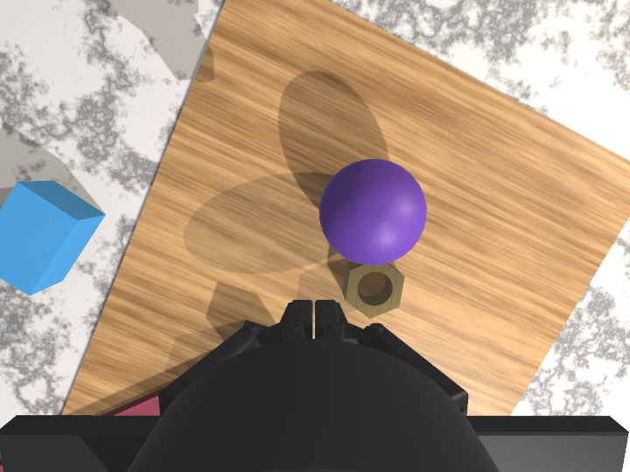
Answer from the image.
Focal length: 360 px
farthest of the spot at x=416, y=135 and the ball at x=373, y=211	the spot at x=416, y=135
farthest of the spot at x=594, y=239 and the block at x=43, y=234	the spot at x=594, y=239
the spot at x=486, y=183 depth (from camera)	26.4 cm
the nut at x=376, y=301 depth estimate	26.3 cm
